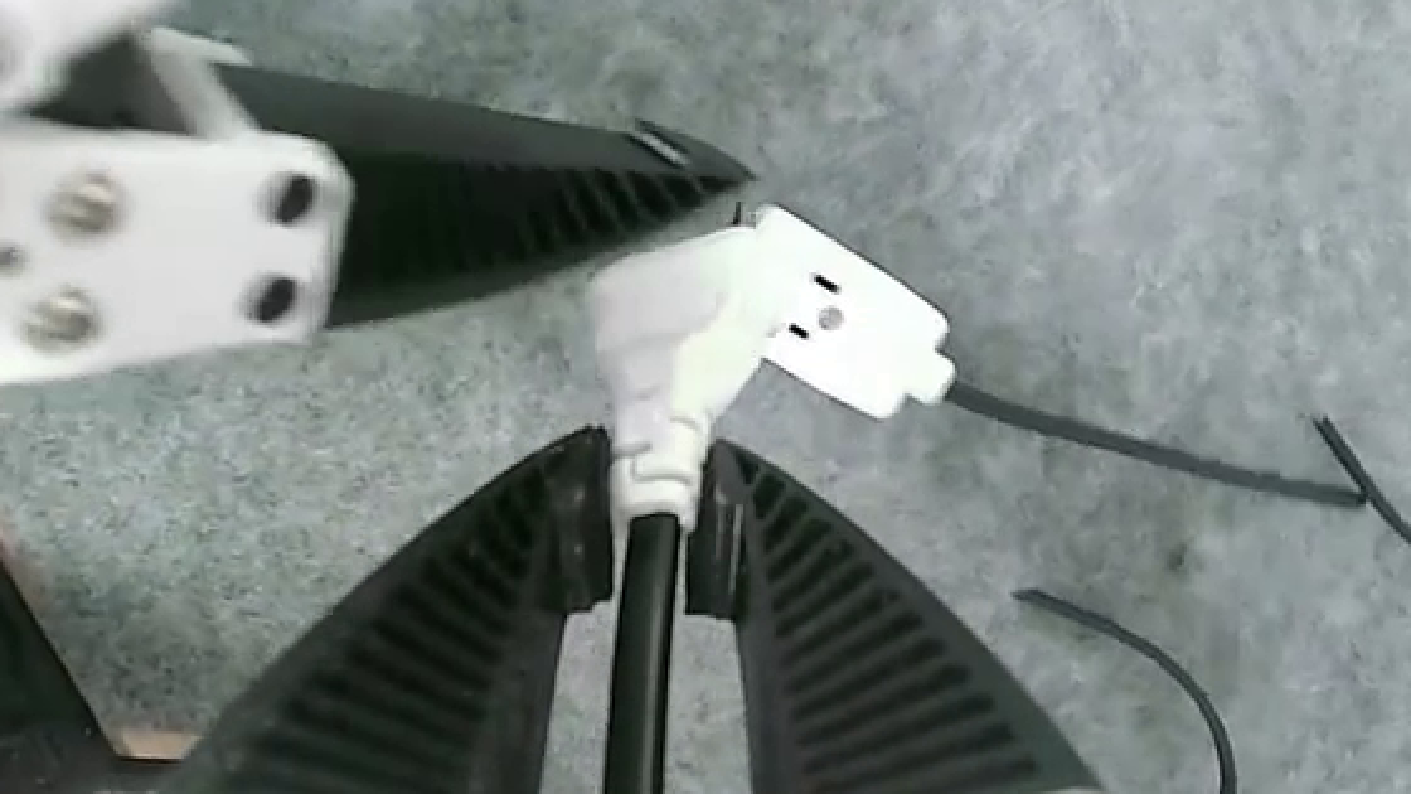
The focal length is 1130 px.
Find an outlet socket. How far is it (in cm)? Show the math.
Pixel: (862, 328)
Endpoints: (801, 380), (873, 264)
Apparent size = sqrt((873 - 801)**2 + (380 - 264)**2) = 137 px
Real size ~ 3.0 cm
Depth = focal length * real size / apparent size = 1130 * 3.0 / 137 = 24.7 cm
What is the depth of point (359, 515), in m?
0.263
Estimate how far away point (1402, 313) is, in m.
0.295
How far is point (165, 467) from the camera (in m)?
0.255
